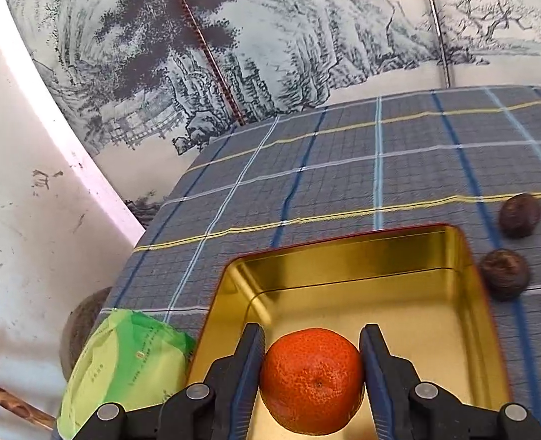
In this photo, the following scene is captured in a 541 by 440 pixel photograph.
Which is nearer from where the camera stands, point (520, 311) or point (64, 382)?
point (520, 311)

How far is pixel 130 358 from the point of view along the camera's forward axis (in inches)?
7.81

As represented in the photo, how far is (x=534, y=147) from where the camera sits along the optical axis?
267 mm

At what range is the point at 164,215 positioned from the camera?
48.2 centimetres

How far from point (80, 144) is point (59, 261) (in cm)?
35.2

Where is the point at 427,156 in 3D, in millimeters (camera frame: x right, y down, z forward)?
(183, -80, 329)

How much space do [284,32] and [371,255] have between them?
56.1 centimetres

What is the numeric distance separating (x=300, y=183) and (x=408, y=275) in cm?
20.2

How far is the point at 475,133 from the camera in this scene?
0.330m

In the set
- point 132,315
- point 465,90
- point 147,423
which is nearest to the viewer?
point 147,423

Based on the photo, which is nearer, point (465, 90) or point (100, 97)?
point (465, 90)

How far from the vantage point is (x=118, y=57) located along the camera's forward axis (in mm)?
629

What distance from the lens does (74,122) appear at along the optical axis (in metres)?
0.758

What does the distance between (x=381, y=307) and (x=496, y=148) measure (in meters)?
0.258

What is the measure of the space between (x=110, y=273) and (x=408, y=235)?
98.7 centimetres

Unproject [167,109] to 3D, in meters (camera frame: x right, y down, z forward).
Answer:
(-0.266, -0.281, 0.721)

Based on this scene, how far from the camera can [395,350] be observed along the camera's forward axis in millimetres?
178

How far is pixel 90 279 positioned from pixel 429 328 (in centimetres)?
97.2

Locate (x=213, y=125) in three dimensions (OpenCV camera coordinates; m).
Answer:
(-0.146, -0.236, 0.743)

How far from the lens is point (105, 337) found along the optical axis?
210 millimetres

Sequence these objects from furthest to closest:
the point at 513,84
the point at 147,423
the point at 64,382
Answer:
the point at 64,382, the point at 513,84, the point at 147,423

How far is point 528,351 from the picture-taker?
0.131 m

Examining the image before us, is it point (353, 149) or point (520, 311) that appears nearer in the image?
point (520, 311)
